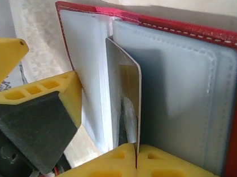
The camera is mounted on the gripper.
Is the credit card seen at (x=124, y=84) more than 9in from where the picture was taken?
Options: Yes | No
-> No
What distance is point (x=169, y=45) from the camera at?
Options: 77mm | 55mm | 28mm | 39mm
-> 77mm
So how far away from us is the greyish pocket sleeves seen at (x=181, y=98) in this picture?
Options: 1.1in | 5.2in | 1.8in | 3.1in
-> 3.1in
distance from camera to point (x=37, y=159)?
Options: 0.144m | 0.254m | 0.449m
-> 0.144m
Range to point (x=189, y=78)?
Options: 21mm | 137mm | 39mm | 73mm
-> 73mm
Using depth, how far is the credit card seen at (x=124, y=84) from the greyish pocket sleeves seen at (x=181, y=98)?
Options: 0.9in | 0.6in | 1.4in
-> 1.4in
